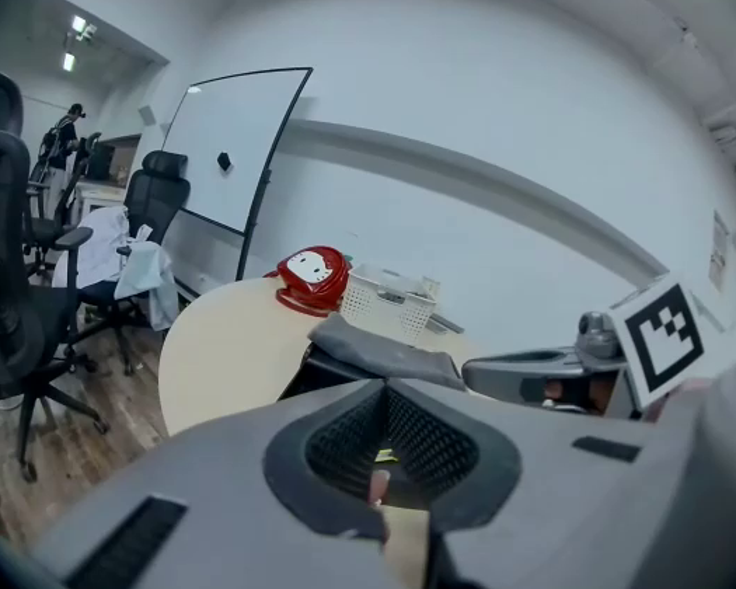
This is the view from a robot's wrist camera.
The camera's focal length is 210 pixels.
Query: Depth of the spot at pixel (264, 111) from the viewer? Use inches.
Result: roughly 30.3 in
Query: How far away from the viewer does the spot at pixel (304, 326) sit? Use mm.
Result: roughly 512 mm
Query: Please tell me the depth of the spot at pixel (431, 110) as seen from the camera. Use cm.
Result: roughly 72.5 cm
